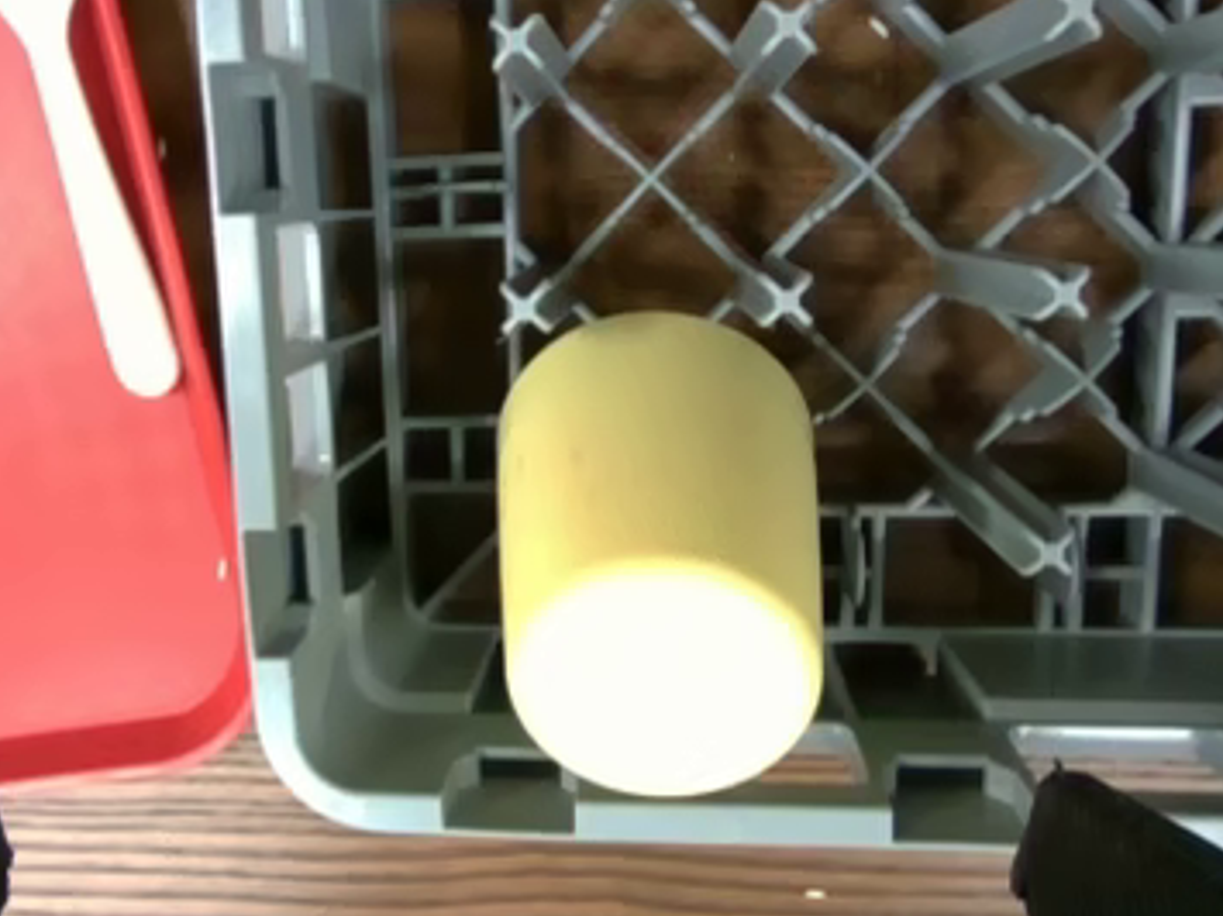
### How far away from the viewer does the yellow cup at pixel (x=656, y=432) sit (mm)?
205

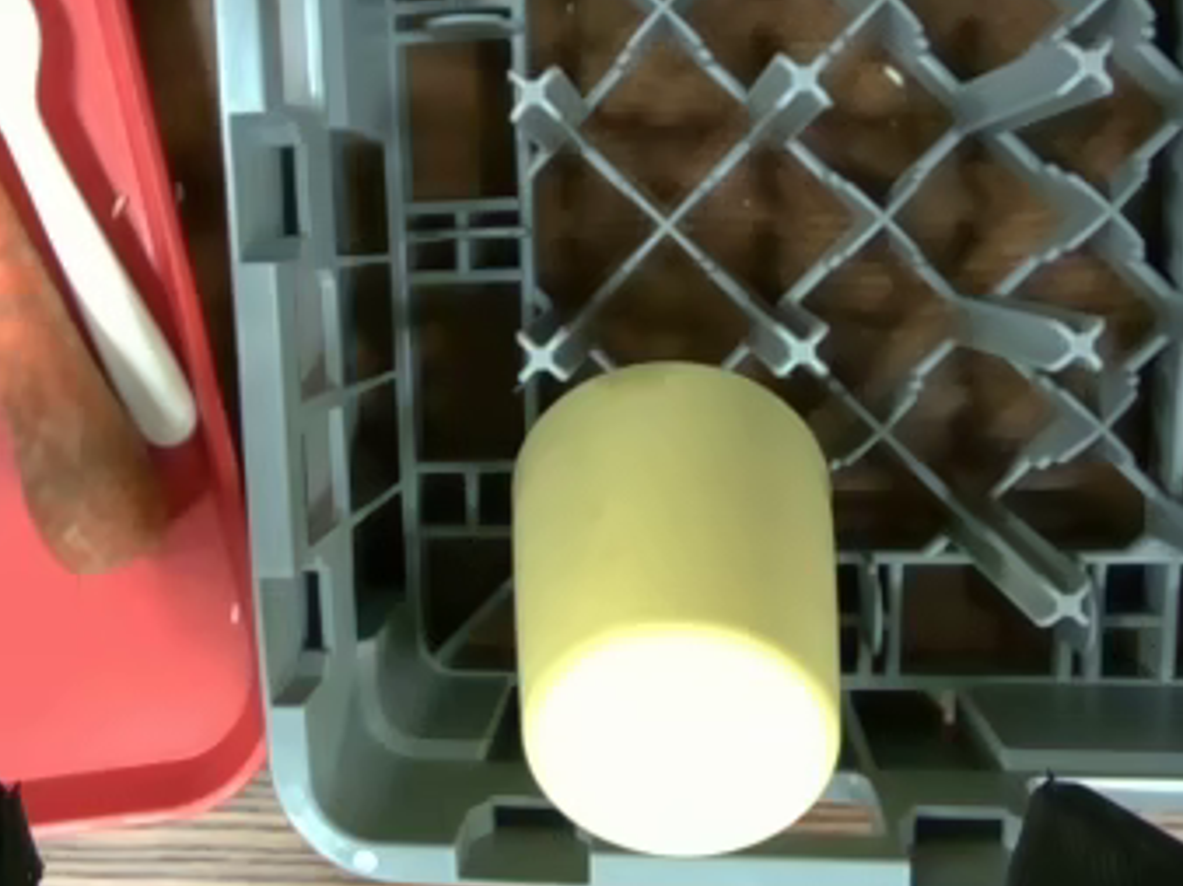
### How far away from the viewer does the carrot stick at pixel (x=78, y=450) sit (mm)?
308

